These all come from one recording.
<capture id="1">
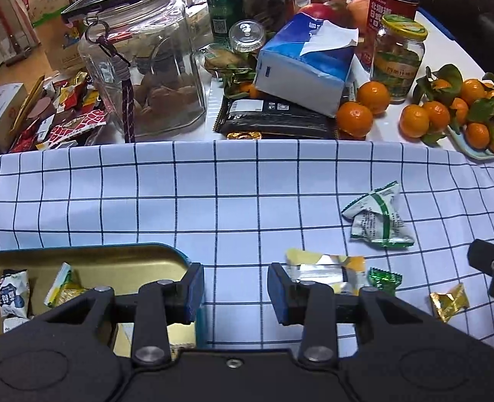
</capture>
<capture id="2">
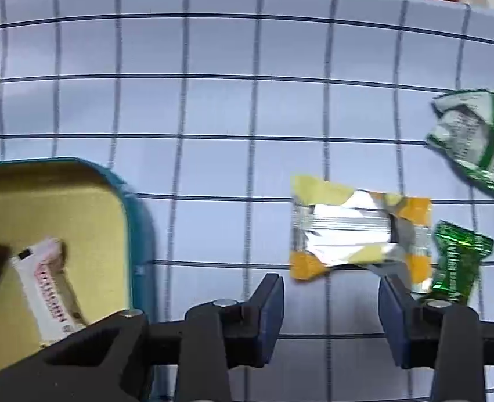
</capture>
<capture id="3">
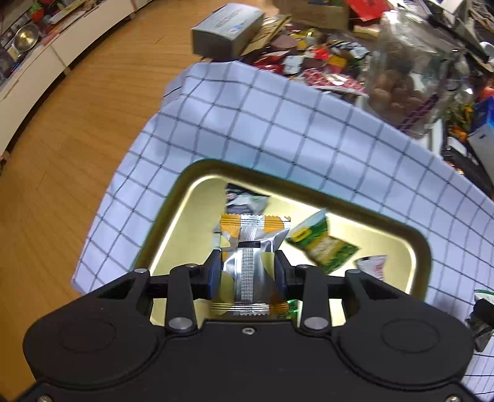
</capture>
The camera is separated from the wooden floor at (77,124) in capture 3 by eight hundred nine millimetres.
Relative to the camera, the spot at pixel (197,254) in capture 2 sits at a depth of two hundred twenty-eight millimetres.
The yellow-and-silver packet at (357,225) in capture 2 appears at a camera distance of two hundred five millimetres.
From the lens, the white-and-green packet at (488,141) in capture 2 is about two hundred three millimetres away.
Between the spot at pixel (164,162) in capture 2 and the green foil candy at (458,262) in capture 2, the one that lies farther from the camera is the spot at pixel (164,162) in capture 2.
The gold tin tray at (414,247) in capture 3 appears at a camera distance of two hundred twenty-three millimetres.
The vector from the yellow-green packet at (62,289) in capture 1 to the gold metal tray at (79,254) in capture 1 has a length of forty-one millimetres.
